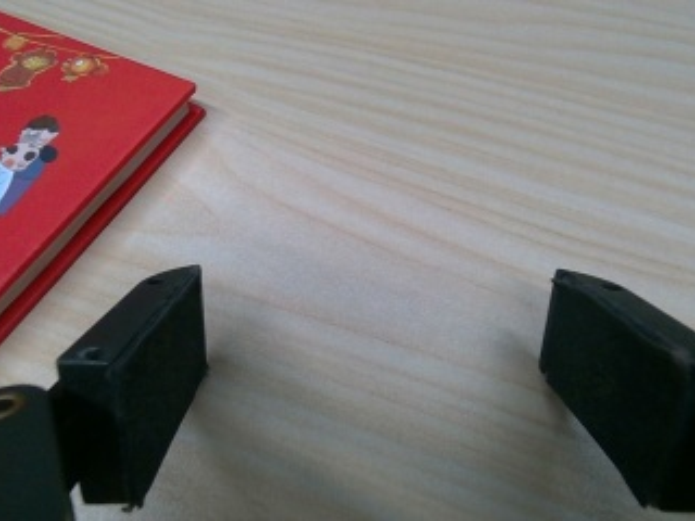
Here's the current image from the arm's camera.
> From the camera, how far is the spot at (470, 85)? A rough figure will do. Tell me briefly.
Depth: 6 inches.
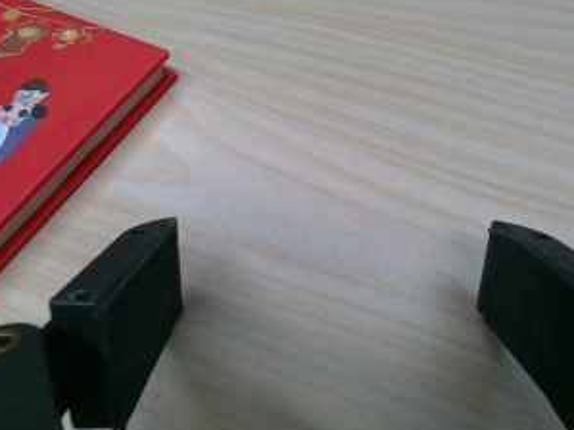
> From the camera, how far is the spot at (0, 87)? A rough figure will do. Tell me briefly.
Depth: 5 inches.
